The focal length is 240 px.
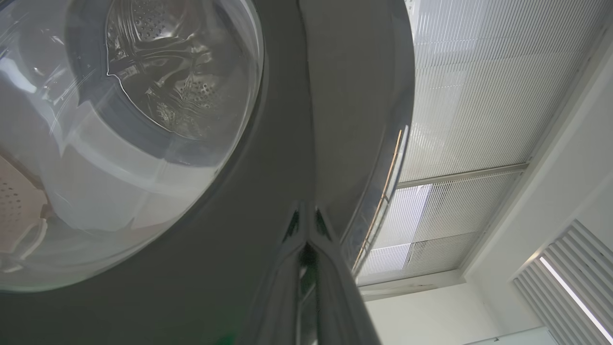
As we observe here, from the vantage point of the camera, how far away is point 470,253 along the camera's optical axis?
2262mm

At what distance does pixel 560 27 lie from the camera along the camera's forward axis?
3.925 feet

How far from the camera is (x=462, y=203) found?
189.7 cm

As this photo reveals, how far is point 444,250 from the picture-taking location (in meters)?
2.236

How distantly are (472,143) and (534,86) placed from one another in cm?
47.2

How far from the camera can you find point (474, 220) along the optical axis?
201.9cm

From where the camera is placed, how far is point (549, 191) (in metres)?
1.576

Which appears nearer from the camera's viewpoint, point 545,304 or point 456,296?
point 545,304

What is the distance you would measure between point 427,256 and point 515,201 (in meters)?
0.890

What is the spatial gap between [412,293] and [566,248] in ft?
4.187

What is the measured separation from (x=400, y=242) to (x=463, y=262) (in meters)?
0.827

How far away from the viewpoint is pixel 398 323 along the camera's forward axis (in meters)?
2.111

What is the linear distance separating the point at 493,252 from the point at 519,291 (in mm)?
332

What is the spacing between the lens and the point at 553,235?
1565 millimetres

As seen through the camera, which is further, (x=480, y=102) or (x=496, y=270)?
(x=496, y=270)

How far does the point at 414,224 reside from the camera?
78.92 inches

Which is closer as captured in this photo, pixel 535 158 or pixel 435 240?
pixel 535 158

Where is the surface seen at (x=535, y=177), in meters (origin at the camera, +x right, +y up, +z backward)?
(1.669, -0.079, -1.650)

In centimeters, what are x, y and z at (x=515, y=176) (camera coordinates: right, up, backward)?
(161.8, -7.3, -176.9)

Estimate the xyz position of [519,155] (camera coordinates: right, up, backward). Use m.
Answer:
(1.558, 0.079, -1.666)

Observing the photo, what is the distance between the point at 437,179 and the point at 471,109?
1.777 ft
